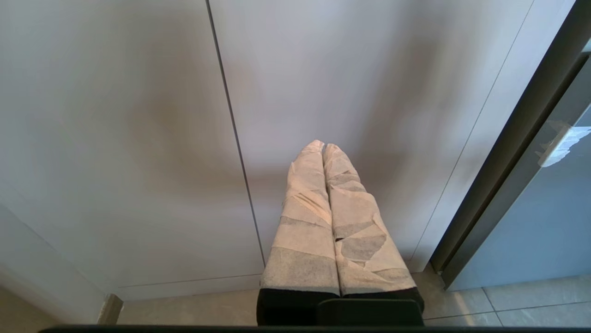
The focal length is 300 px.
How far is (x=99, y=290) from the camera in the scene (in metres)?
0.917

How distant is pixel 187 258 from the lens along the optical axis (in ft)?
2.768

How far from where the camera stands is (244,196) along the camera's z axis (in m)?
0.675

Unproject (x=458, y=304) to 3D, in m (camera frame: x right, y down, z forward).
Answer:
(0.542, 0.448, 1.002)

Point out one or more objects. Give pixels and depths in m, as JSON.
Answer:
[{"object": "cabinet door", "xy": [115, 138], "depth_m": 0.519}]

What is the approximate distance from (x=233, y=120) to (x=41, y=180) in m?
0.390

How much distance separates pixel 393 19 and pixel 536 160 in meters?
0.414

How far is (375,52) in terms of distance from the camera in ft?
1.518

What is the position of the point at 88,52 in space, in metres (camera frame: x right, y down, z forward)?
(-0.283, -0.161, 0.412)

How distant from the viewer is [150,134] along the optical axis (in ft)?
1.711

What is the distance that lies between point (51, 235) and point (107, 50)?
0.521m

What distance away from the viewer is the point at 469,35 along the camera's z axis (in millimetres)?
462

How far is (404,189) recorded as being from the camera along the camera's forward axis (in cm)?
72.2

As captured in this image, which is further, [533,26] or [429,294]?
[429,294]

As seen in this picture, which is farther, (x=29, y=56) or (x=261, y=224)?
(x=261, y=224)

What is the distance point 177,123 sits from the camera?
1.680 feet

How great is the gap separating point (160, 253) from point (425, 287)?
0.861 meters

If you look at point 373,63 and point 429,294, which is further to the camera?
point 429,294
